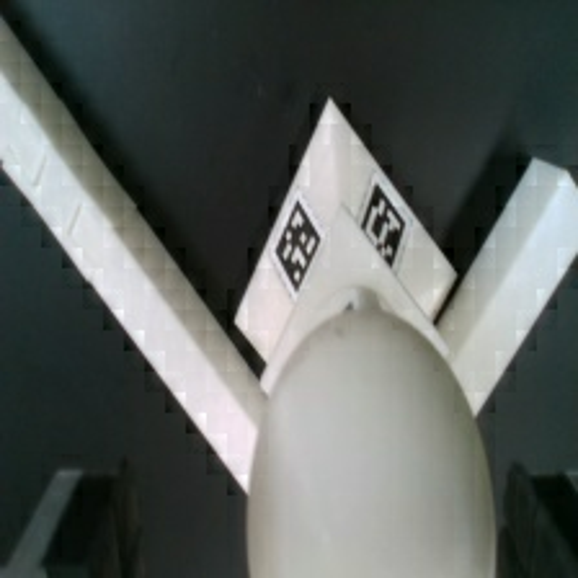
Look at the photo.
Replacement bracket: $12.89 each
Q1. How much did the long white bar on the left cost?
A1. The photo can't tell us what the bar cost.

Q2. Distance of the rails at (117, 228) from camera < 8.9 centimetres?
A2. no

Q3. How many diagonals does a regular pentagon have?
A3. Five

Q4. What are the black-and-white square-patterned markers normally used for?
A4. Helping cameras track position

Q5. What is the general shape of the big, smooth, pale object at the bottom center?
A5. Rounded, like an egg

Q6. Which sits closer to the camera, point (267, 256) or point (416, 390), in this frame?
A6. point (416, 390)

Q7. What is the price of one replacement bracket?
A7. $12.89

